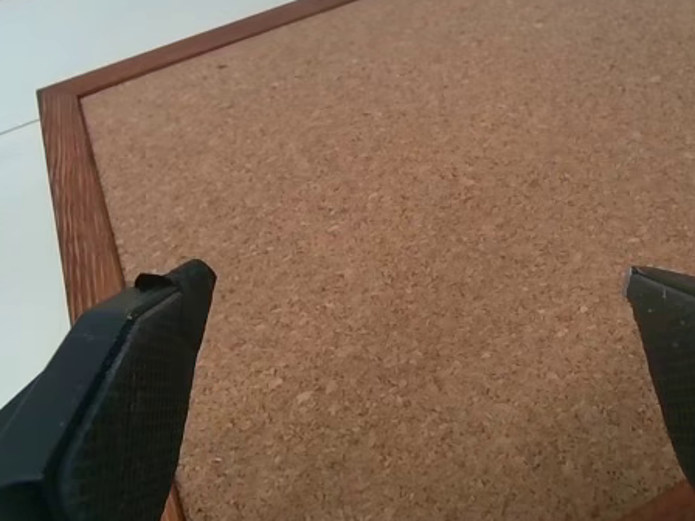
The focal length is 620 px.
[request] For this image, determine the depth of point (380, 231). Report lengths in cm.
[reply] The depth is 19.6 cm.
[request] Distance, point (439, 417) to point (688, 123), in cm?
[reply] roughly 14.1 cm
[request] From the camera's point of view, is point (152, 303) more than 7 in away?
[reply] nope
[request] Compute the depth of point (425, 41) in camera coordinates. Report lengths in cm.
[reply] Close to 27.1 cm.
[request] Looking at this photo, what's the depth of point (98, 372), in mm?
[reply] Roughly 68 mm from the viewpoint.
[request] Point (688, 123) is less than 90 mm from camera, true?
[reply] nope
